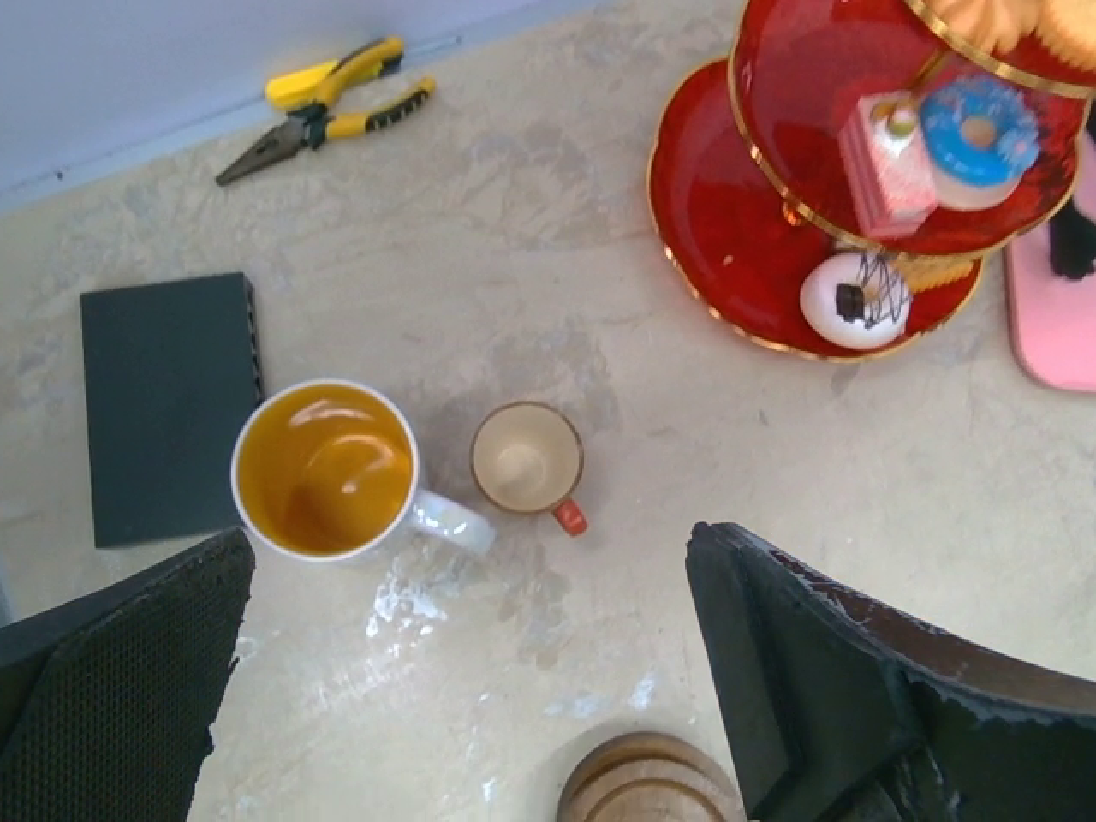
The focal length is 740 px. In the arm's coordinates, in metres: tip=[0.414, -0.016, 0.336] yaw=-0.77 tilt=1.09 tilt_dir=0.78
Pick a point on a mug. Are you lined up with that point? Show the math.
Mug: at (324, 470)
Going straight down, the gripper lands at: (481, 592)
Gap right in the image ≈ -0.088 m
Gap up in the image ≈ 0.064 m
Image right, in the arm's axes = (cos(yaw), sin(yaw)) = (cos(-0.77), sin(-0.77)) = (0.718, -0.696)
Image up, in the arm's axes = (-sin(yaw), cos(yaw)) = (0.696, 0.718)
Move = gap right · image right + gap up · image up = -0.088 · (0.718, -0.696) + 0.064 · (0.696, 0.718) = (-0.019, 0.107) m
Goal = tip + move = (0.414, -0.016) + (-0.019, 0.107) = (0.395, 0.091) m
Length of the move = √((-0.019)² + 0.107²) = 0.109 m
Lined up (within 0.02 m)? 0.109 ≥ 0.02, so no
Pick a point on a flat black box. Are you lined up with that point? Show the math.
Flat black box: at (165, 405)
Going straight down, the gripper lands at: (481, 592)
Gap right in the image ≈ -0.194 m
Gap up in the image ≈ 0.108 m
Image right, in the arm's axes = (cos(yaw), sin(yaw)) = (cos(-0.77), sin(-0.77)) = (0.718, -0.696)
Image up, in the arm's axes = (-sin(yaw), cos(yaw)) = (0.696, 0.718)
Move = gap right · image right + gap up · image up = -0.194 · (0.718, -0.696) + 0.108 · (0.696, 0.718) = (-0.064, 0.213) m
Goal = tip + move = (0.414, -0.016) + (-0.064, 0.213) = (0.350, 0.197) m
Length of the move = √((-0.064)² + 0.213²) = 0.222 m
Lined up (within 0.02 m)? 0.222 ≥ 0.02, so no
